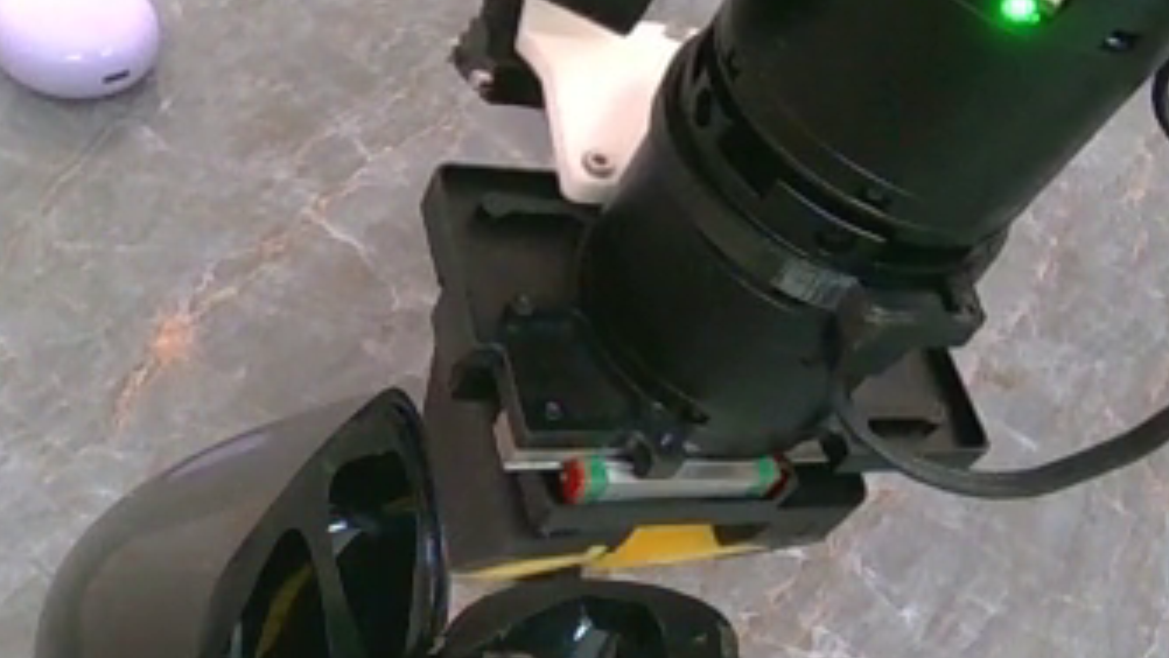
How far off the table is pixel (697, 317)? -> ~4.7 inches.
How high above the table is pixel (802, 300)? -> ~5.2 inches.
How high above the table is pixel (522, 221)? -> ~4.0 inches.
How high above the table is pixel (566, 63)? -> ~4.3 inches.
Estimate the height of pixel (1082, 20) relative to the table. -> ~7.5 inches.
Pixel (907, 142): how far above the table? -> ~6.5 inches.
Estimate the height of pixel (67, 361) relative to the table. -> ~0.0 inches.
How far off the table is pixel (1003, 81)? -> ~7.0 inches.
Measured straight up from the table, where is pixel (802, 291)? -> ~5.3 inches.
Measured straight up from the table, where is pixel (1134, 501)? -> ~0.0 inches.
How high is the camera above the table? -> ~10.7 inches.
